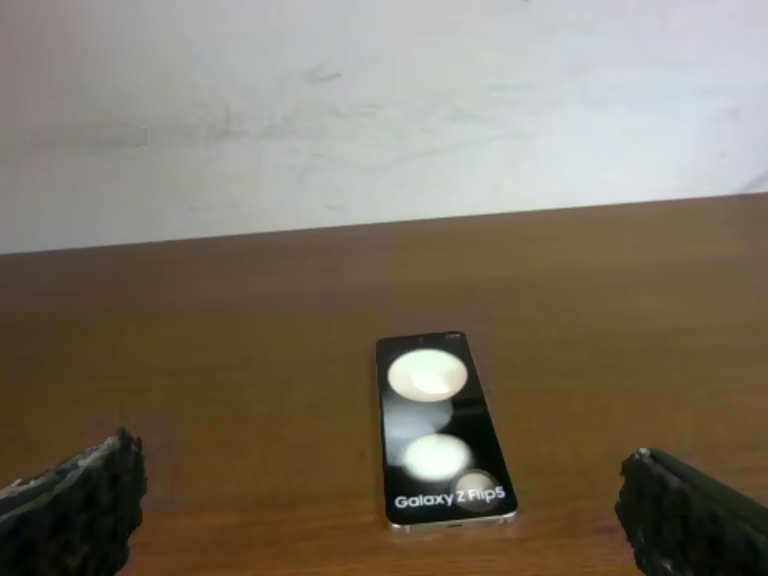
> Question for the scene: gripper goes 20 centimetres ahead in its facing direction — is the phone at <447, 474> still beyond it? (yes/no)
No
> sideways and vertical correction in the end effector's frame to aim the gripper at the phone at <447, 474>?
Right by 32 millimetres; down by 152 millimetres
